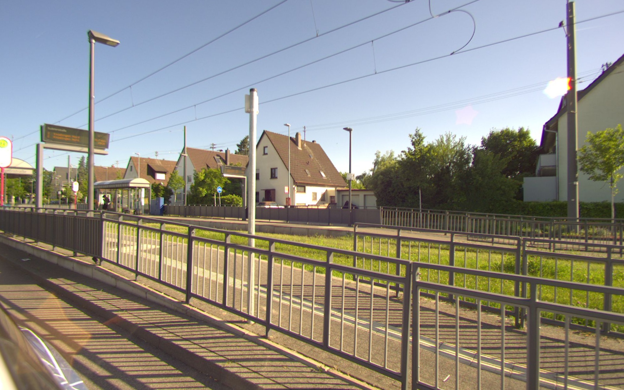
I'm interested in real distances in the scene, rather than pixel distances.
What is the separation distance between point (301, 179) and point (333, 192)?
5.49m

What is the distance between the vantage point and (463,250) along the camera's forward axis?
9.38 meters

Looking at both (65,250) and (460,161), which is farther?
(460,161)

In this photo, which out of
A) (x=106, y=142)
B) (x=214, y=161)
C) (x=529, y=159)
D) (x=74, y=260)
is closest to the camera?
(x=74, y=260)

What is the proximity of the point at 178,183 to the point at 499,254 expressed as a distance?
3505 cm

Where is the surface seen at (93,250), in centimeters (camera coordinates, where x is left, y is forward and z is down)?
(392, 595, 101)

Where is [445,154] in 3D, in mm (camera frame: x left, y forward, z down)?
(-9877, 23225, -2742)

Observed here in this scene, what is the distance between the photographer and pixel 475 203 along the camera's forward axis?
20811 mm

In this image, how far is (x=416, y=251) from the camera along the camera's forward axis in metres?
9.24

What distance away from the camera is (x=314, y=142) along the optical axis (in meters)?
48.8

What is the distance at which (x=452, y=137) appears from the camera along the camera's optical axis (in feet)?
76.0

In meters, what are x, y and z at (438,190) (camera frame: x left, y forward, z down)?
(-9.59, 23.65, -0.21)

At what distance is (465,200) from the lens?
69.3 ft

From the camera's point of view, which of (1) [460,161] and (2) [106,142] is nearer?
(2) [106,142]

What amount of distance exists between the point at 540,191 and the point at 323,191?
78.0 feet

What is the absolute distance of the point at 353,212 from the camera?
15574mm

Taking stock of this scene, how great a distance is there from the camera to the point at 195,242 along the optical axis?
11150 mm

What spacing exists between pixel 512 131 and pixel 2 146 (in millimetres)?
43652

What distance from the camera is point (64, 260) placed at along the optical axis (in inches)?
256

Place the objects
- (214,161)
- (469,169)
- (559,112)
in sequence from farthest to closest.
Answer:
(214,161) > (559,112) > (469,169)

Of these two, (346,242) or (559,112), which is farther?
(559,112)

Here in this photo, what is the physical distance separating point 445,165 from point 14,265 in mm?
23668

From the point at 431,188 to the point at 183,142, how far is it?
31201 millimetres
